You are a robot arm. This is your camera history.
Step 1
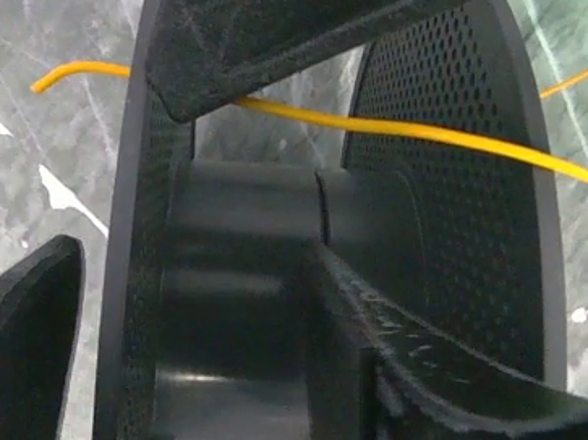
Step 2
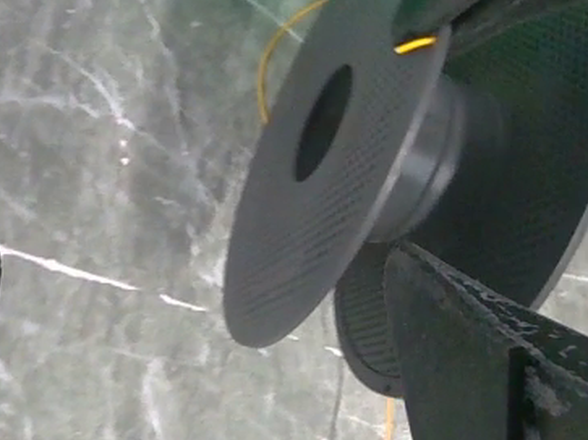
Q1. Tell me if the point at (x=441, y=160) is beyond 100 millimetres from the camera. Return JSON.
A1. {"answer": true}

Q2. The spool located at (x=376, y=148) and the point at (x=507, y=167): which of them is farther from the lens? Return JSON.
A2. {"answer": "point at (x=507, y=167)"}

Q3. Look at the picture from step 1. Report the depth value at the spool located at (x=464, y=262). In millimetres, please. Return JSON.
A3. {"answer_mm": 165}

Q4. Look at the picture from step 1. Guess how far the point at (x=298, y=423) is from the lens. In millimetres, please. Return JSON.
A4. {"answer_mm": 171}

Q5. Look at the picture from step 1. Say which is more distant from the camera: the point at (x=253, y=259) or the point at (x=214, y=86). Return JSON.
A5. {"answer": "point at (x=253, y=259)"}

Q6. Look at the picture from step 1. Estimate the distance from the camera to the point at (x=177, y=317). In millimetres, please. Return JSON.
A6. {"answer_mm": 160}

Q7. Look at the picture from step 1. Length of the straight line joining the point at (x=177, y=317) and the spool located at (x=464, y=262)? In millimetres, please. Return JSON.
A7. {"answer_mm": 66}

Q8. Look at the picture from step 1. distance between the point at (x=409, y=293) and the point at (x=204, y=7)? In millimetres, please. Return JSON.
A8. {"answer_mm": 98}

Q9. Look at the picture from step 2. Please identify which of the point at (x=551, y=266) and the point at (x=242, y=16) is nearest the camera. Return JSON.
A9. {"answer": "point at (x=551, y=266)"}

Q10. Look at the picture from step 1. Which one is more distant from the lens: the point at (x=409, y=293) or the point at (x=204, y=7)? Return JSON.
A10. {"answer": "point at (x=409, y=293)"}

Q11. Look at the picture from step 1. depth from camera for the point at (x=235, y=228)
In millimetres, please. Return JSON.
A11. {"answer_mm": 169}

